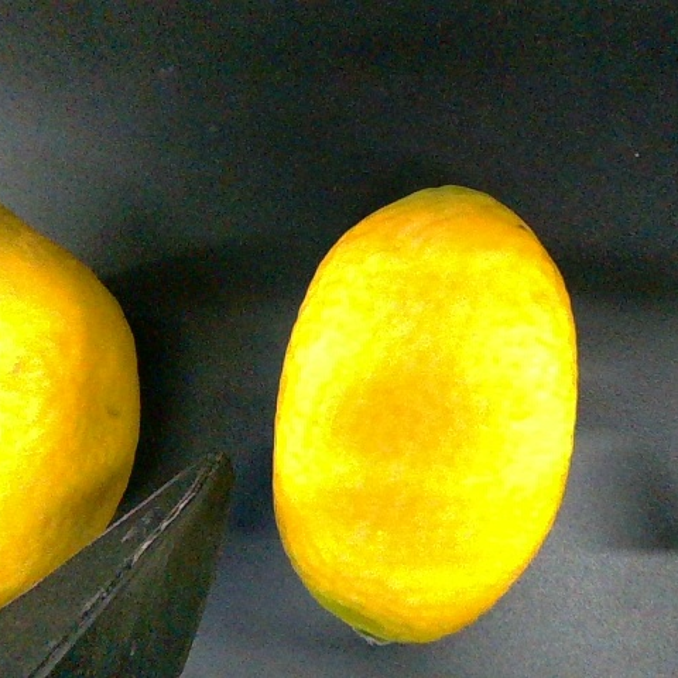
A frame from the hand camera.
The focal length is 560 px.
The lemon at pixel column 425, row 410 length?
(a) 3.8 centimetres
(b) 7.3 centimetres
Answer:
(b)
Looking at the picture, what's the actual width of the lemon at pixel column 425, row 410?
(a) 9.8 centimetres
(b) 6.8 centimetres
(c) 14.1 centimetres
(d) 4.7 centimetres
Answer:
(d)
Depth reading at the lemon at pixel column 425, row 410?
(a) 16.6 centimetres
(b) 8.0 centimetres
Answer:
(b)
